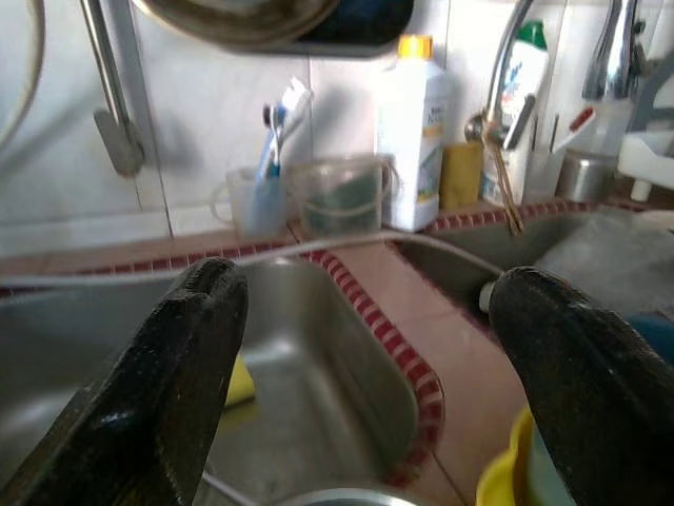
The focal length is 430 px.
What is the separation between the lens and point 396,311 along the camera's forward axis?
0.390 metres

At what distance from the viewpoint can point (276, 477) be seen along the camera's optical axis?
0.418 m

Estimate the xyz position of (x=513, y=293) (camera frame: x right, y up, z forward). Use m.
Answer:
(0.039, -0.010, 0.095)

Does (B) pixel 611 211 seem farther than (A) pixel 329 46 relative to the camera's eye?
Yes

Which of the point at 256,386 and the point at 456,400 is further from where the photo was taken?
the point at 256,386

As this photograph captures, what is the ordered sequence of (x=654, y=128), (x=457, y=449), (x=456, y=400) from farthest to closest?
(x=654, y=128)
(x=456, y=400)
(x=457, y=449)

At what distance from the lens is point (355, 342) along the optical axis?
0.412m

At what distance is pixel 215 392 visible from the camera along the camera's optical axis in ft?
0.261

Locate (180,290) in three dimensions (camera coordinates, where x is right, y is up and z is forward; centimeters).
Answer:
(-3.0, -0.8, 8.0)

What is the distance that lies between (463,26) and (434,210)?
0.821 ft

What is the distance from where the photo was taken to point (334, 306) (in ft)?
1.507

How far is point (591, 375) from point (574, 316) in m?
0.011

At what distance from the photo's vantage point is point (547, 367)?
3.15 inches

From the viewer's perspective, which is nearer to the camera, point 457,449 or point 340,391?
point 457,449

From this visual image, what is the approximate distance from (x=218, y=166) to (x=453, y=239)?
0.327 m

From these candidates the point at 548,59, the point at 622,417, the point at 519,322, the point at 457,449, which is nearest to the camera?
the point at 622,417

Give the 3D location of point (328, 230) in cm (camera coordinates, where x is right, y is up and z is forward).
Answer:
(-1.3, 2.2, 49.4)

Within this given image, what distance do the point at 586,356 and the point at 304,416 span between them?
454 millimetres

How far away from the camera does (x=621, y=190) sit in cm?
68.0

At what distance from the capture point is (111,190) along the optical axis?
19.60 inches

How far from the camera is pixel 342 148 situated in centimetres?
57.9

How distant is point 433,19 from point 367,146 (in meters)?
0.182

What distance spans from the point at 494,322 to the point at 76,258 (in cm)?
51.0
